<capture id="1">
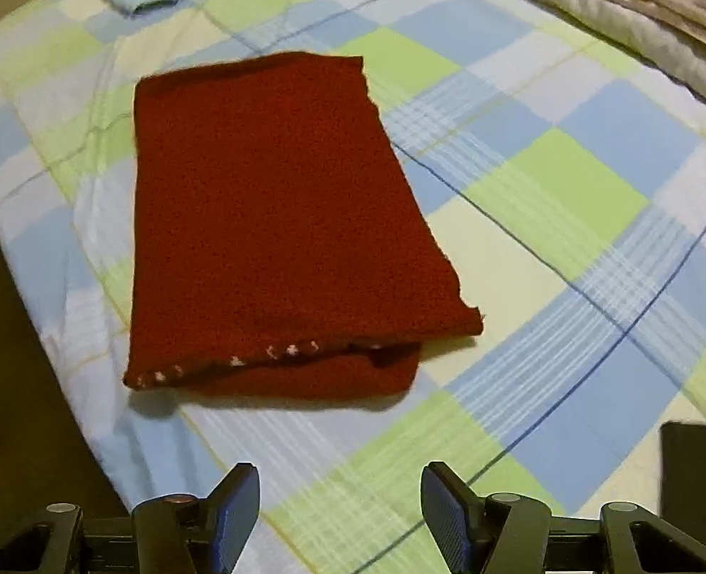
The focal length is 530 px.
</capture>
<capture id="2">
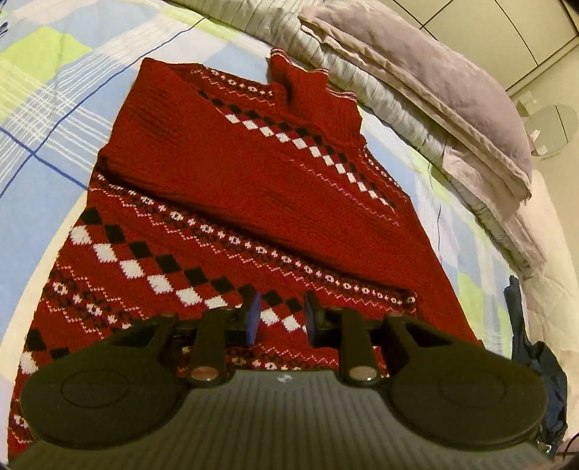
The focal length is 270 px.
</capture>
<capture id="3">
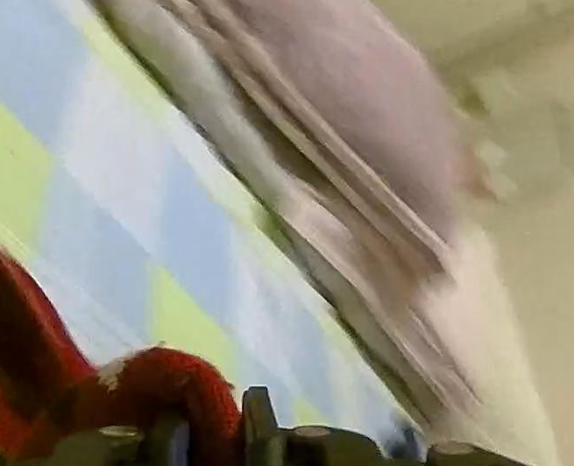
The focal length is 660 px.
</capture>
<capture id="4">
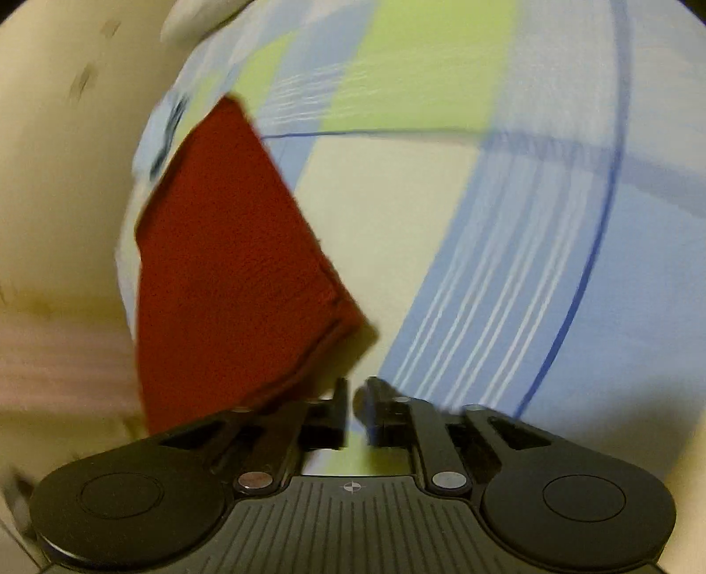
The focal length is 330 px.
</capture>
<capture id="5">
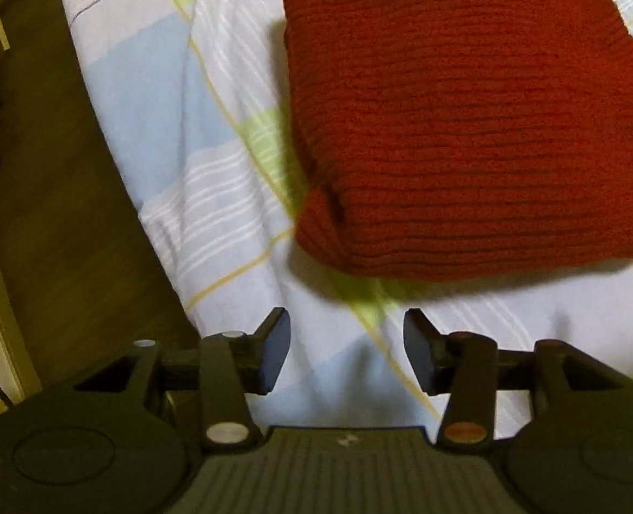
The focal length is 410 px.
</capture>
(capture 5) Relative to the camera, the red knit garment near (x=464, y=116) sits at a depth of 18.7 centimeters.
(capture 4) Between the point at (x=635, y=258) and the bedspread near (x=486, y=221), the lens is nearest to the point at (x=635, y=258).
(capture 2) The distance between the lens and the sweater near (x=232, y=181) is 24.9 centimeters.
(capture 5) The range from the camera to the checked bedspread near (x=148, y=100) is 26.0 centimeters.
